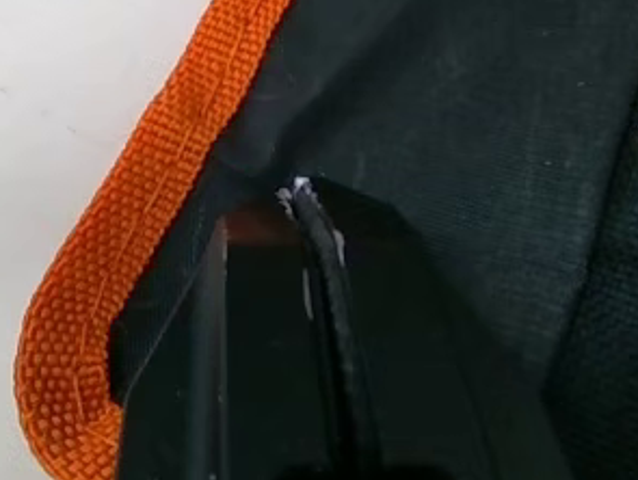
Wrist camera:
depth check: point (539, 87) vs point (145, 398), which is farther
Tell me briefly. The farther one is point (539, 87).
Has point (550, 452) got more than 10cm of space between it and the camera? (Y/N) N
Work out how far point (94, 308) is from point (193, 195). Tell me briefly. That's roughly 1.9cm.
